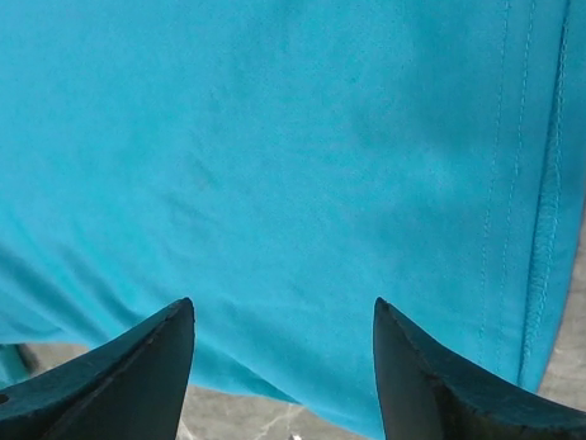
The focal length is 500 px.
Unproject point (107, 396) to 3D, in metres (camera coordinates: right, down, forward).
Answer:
(-0.031, 0.030, 0.083)

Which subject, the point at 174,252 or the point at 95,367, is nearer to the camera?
the point at 95,367

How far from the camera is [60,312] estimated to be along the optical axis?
1.035ft

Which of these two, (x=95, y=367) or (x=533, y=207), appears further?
(x=533, y=207)

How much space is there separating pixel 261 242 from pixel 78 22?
13.3cm

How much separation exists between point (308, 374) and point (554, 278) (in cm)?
13.0

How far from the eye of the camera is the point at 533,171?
18.0 centimetres

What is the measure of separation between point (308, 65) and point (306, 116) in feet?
0.066

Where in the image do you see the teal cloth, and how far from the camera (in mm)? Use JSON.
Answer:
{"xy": [265, 138], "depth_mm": 220}

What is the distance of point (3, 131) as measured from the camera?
28.5 cm

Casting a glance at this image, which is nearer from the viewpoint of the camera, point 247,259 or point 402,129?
point 402,129

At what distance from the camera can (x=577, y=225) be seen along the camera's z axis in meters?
0.181

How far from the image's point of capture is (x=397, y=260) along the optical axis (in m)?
0.217

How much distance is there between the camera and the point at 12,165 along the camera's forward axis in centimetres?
29.2

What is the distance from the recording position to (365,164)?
206 millimetres

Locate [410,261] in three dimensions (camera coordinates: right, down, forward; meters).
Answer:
(0.051, 0.018, 0.215)

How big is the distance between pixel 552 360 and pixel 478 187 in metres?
0.085

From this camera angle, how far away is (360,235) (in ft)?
0.721
